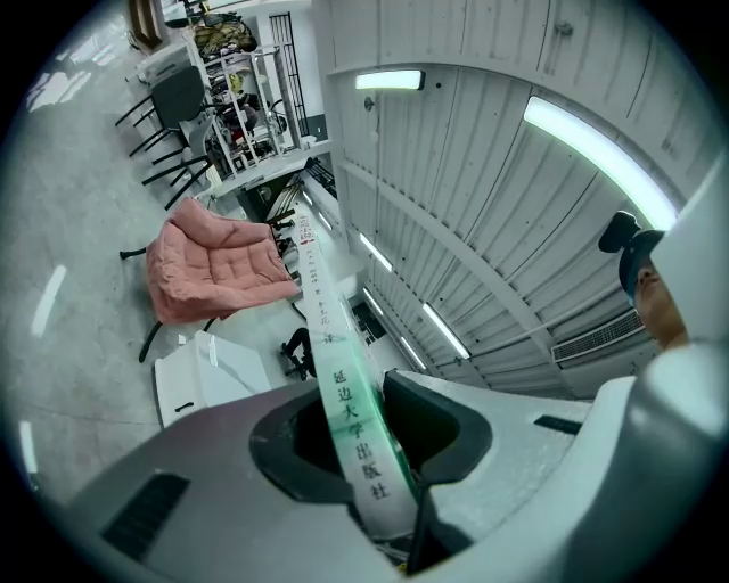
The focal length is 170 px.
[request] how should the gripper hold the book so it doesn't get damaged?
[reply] Firm but gentle, without crushing it
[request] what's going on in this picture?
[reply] A fisheye wrist view of a gripper holding a book with Chinese text on its spine, in a workshop-like room with a pink armchair, dark chairs, shelving and a person at the right edge.
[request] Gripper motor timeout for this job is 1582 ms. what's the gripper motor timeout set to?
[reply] 1582 ms
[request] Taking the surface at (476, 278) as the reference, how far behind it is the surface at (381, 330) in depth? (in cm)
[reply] roughly 310 centimeters
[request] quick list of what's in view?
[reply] Book, gripper, pink armchair, dark chairs, white cabinet, shelving, ceiling lights, person
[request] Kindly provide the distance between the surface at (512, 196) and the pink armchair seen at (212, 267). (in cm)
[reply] roughly 243 centimeters
